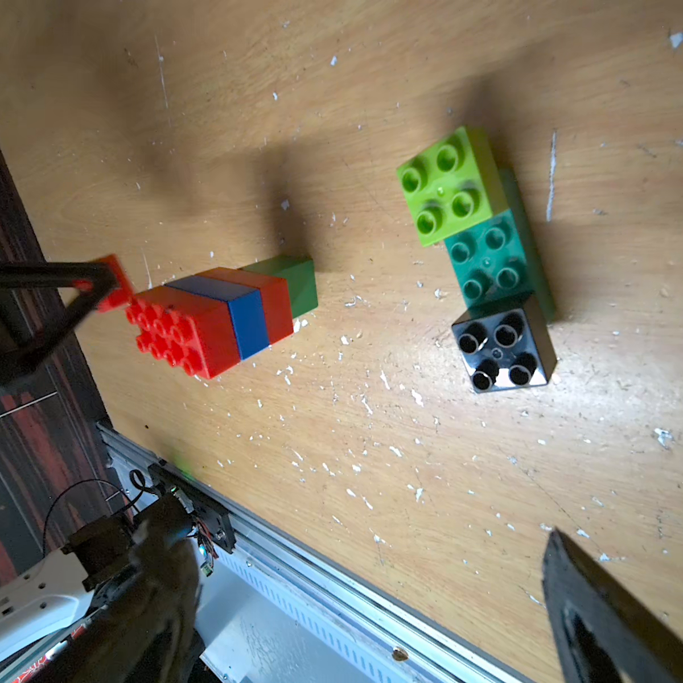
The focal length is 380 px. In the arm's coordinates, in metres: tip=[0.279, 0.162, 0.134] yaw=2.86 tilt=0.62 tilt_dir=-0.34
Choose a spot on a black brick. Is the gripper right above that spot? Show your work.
Black brick: pixel (500, 346)
Going straight down, the gripper lands at: (486, 394)
Error right in the picture ≈ 0.002 m
Error up in the picture ≈ 0.020 m
Picture right, in the arm's axes = (cos(yaw), sin(yaw)) = (cos(2.86), sin(2.86)) = (-0.961, 0.278)
Picture up, in the arm's axes = (-sin(yaw), cos(yaw)) = (-0.278, -0.961)
Move = error right × picture right + error up × picture up = 0.002 × (-0.961, 0.278) + 0.020 × (-0.278, -0.961) = (-0.007, -0.019) m
Target = tip + move = (0.279, 0.162) + (-0.007, -0.019) = (0.272, 0.143) m
Length of the move = √((-0.007)² + (-0.019)²) = 0.02025 m
Lined up (within 0.02 m)? 0.02025 ≥ 0.02, so no
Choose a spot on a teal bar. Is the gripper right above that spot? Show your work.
Teal bar: pixel (497, 260)
Going straight down, the gripper lands at: (486, 394)
Error right in the picture ≈ -0.009 m (measured parallel to the ground, though from here the point appears right of the landing spot)
Error up in the picture ≈ 0.046 m
Picture right, in the arm's axes = (cos(yaw), sin(yaw)) = (cos(2.86), sin(2.86)) = (-0.961, 0.278)
Picture up, in the arm's axes = (-sin(yaw), cos(yaw)) = (-0.278, -0.961)
Move = error right × picture right + error up × picture up = -0.009 × (-0.961, 0.278) + 0.046 × (-0.278, -0.961) = (-0.004, -0.047) m
Target = tip + move = (0.279, 0.162) + (-0.004, -0.047) = (0.275, 0.115) m
Length of the move = √((-0.004)² + (-0.047)²) = 0.047 m
Lined up (within 0.02 m)? 0.047 ≥ 0.02, so no
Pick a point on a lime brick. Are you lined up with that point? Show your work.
Lime brick: pixel (447, 184)
Going straight down, the gripper lands at: (486, 394)
Error right in the picture ≈ -0.026 m
Error up in the picture ≈ 0.075 m
Picture right, in the arm's axes = (cos(yaw), sin(yaw)) = (cos(2.86), sin(2.86)) = (-0.961, 0.278)
Picture up, in the arm's axes = (-sin(yaw), cos(yaw)) = (-0.278, -0.961)
Move = error right × picture right + error up × picture up = -0.026 × (-0.961, 0.278) + 0.075 × (-0.278, -0.961) = (0.004, -0.079) m
Target = tip + move = (0.279, 0.162) + (0.004, -0.079) = (0.283, 0.083) m
Length of the move = √(0.004² + (-0.079)²) = 0.079 m
Lined up (within 0.02 m)? 0.079 ≥ 0.02, so no
